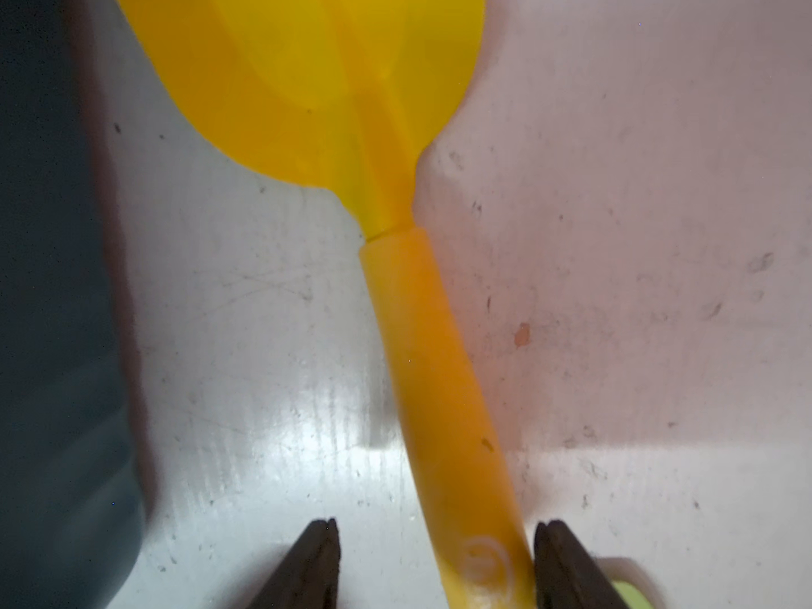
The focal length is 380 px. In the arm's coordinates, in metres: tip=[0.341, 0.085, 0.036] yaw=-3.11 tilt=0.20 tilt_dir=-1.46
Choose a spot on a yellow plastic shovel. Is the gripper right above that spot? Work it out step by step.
Yellow plastic shovel: pixel (424, 370)
Spot straight below the gripper: (447, 544)
Gap right in the picture ≈ -0.005 m
Gap up in the picture ≈ 0.042 m
Picture right, in the arm's axes = (cos(yaw), sin(yaw)) = (cos(-3.11), sin(-3.11)) = (-1.000, -0.032)
Picture up, in the arm's axes = (-sin(yaw), cos(yaw)) = (0.032, -1.000)
Move = gap right × picture right + gap up × picture up = -0.005 × (-1.000, -0.032) + 0.042 × (0.032, -1.000) = (0.006, -0.042) m
New position = tip + move = (0.341, 0.085) + (0.006, -0.042) = (0.347, 0.043) m
Length of the move = √(0.006² + (-0.042)²) = 0.042 m
Lined up (within 0.02 m)? 0.042 ≥ 0.02, so no
